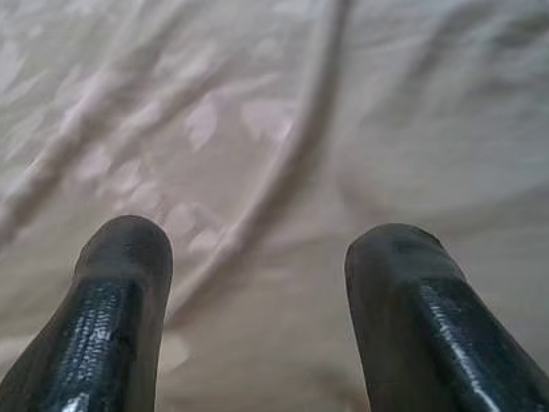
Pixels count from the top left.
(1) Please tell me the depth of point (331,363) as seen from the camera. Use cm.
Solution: 27.0 cm.
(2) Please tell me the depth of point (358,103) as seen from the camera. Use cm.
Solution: 33.6 cm.
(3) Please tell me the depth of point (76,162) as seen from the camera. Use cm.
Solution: 32.3 cm.
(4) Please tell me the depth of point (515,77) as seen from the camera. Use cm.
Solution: 34.0 cm.
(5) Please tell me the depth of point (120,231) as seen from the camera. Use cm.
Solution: 9.1 cm.
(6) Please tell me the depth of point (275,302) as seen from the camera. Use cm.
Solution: 28.3 cm.
